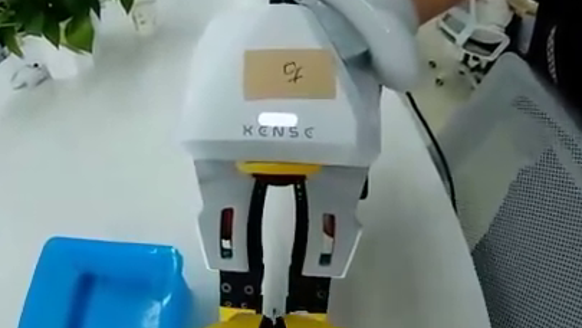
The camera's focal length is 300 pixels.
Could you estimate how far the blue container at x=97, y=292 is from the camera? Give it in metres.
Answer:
The blue container at x=97, y=292 sits about 0.215 m away.
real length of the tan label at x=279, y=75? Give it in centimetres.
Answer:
My estimate is 2.5 cm.
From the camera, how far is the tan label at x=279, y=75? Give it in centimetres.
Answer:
Maybe 7.9 cm.
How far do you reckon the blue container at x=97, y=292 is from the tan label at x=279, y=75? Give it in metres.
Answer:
It comes to 0.238 m.
